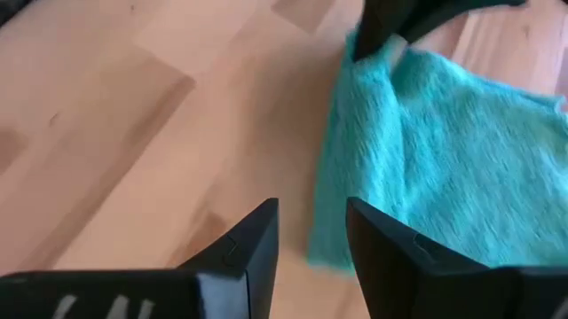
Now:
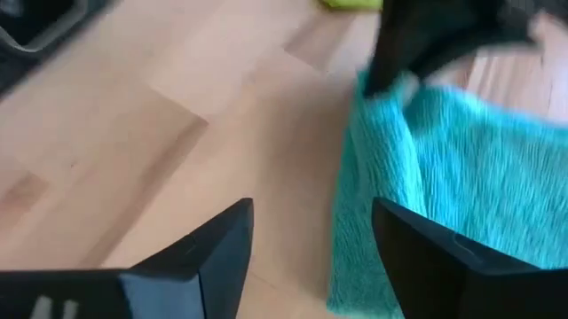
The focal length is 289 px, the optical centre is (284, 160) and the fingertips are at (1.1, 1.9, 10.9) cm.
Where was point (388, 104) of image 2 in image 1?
[376, 68]
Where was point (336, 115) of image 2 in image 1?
[324, 78]
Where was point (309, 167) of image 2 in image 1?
[296, 128]
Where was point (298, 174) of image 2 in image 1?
[285, 134]
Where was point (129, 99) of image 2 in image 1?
[112, 56]
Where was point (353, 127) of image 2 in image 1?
[340, 90]
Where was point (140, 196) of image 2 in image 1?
[126, 155]
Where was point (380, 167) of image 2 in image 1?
[364, 128]
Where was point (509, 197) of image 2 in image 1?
[487, 163]
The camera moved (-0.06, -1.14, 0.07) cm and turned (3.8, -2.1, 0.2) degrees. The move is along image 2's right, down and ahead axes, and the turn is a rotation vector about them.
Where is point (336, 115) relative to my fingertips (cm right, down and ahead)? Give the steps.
In image 1: (324, 78)
Lens distortion: small
Corrected for the turn = (324, 78) rotated by (-3.8, 2.1, -0.2) degrees = (334, 98)
Shift in y = 98 - 115 = -17 px
Pixels from centre = 98 - 160 = -62 px
Depth = (focal length * move down - pixels from centre * move ahead) / shift = (289 * (-1.14) - (-62) * 0.07) / (-17) = (-329.46 - (-4.34)) / (-17) = -325.12 / (-17) = 19.1 cm
Right of the camera = (x - centre x) * depth / focal length = (336 - 284) * 19.1 / 289 = 3.4 cm
Down from the camera = (y - centre y) * depth / focal length = (115 - 160) * 19.1 / 289 = -3.0 cm
Offset = (right, down, depth) - fingertips = (3.4, -3.0, 19.1) - (1.1, 1.9, 10.9) = (2.3, -4.9, 8.2) cm
Between the fingers? no
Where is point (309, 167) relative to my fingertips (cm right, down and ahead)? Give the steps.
In image 1: (296, 128)
Lens distortion: small
Corrected for the turn = (296, 128) rotated by (-3.8, 2.1, -0.2) degrees = (306, 147)
Shift in y = 147 - 167 = -20 px
Pixels from centre = 147 - 160 = -13 px
Depth = (focal length * move down - pixels from centre * move ahead) / shift = (289 * (-1.14) - (-13) * 0.07) / (-20) = (-329.46 - (-0.91)) / (-20) = -328.55 / (-20) = 16.4 cm
Right of the camera = (x - centre x) * depth / focal length = (309 - 284) * 16.4 / 289 = 1.4 cm
Down from the camera = (y - centre y) * depth / focal length = (167 - 160) * 16.4 / 289 = 0.4 cm
Offset = (right, down, depth) - fingertips = (1.4, 0.4, 16.4) - (1.1, 1.9, 10.9) = (0.3, -1.5, 5.5) cm
Between the fingers? no
